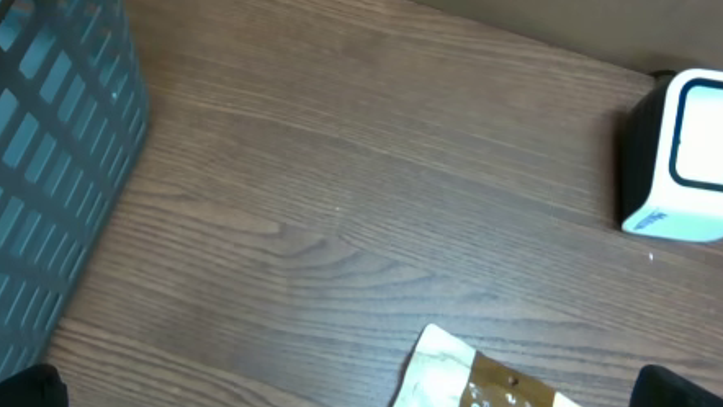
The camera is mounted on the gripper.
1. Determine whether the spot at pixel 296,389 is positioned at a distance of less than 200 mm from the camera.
No.
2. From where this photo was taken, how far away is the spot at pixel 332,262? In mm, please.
It's 431 mm away.
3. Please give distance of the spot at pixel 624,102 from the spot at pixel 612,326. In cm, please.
Around 21.3 cm.
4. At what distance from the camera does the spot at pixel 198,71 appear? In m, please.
0.470 m from the camera.
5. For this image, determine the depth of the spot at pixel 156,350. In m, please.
Somewhere near 0.394 m.
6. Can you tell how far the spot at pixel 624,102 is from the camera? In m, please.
I'd say 0.511 m.
